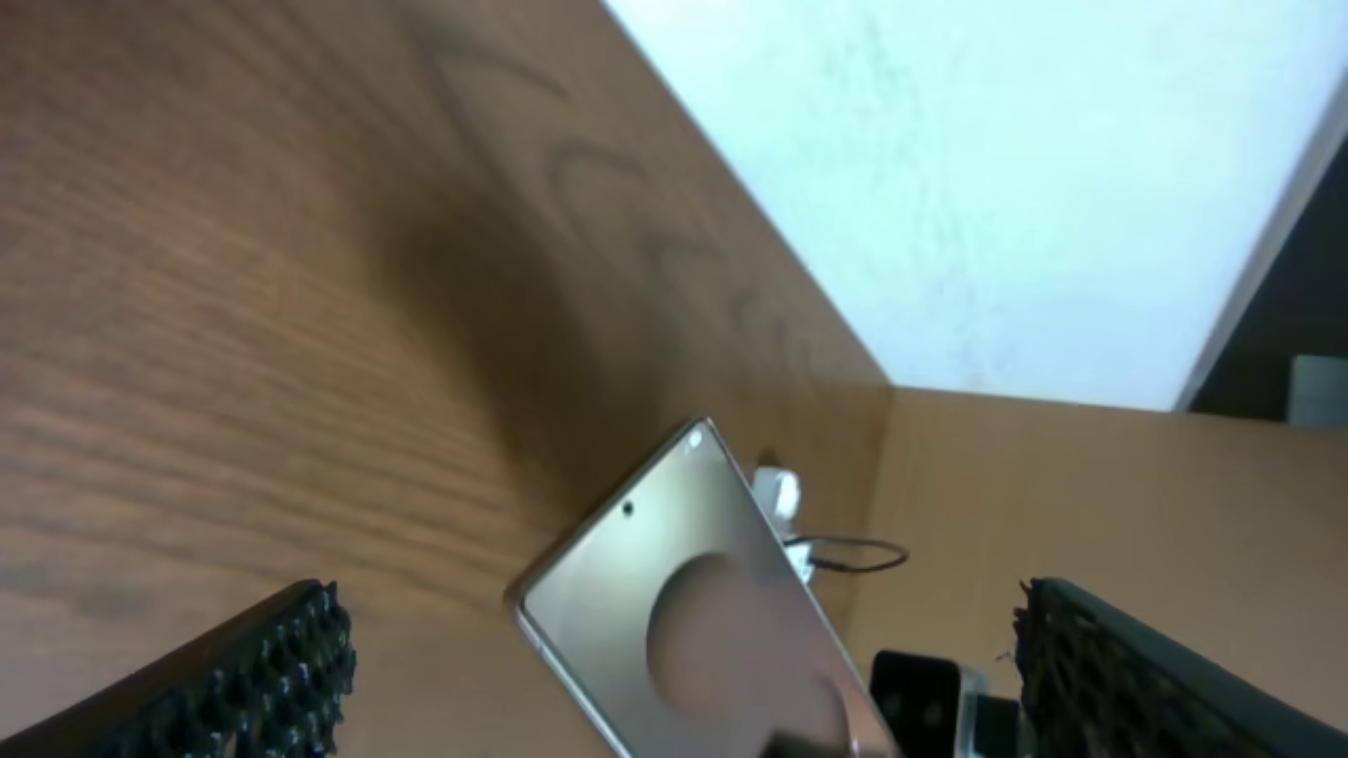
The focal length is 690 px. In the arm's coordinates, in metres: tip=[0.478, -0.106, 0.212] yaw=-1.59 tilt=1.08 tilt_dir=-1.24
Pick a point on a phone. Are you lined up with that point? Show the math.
Phone: at (677, 628)
Going straight down, the gripper lands at: (44, 432)
Error right in the picture: about 0.068 m
Error up in the picture: about -0.044 m
Picture right, in the arm's axes = (cos(yaw), sin(yaw)) = (cos(-1.59), sin(-1.59)) = (-0.019, -1.000)
Picture up, in the arm's axes = (-sin(yaw), cos(yaw)) = (1.000, -0.019)
Move = error right * picture right + error up * picture up = 0.068 * (-0.019, -1.000) + (-0.044) * (1.000, -0.019) = (-0.045, -0.067) m
Goal = tip + move = (0.478, -0.106) + (-0.045, -0.067) = (0.433, -0.173) m
Distance to move = sqrt((-0.045)^2 + (-0.067)^2) = 0.081 m
Lined up (within 0.02 m)? 0.081 >= 0.02, so no
